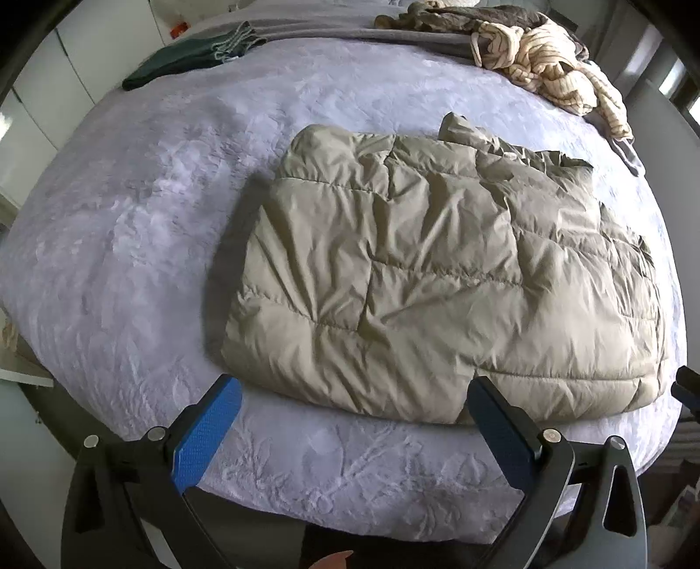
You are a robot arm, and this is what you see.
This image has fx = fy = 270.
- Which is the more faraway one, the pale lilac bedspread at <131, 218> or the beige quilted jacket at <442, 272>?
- The pale lilac bedspread
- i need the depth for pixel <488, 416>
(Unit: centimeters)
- Approximately 7.8 cm
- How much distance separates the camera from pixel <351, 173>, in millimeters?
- Approximately 224 mm
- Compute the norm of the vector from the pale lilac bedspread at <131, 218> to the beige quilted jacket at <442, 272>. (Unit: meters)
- Approximately 0.387 m
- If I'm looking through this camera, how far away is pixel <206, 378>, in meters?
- Approximately 0.214 m
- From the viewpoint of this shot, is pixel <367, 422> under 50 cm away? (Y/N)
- Y
